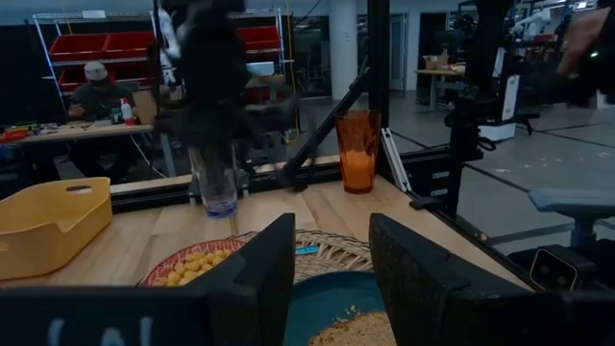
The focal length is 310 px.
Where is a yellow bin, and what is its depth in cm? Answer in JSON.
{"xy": [56, 214], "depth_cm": 57.1}
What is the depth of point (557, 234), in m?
1.934
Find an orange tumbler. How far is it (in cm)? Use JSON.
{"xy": [357, 123], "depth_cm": 59.3}
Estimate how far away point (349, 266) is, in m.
0.402
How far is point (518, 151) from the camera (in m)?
3.464
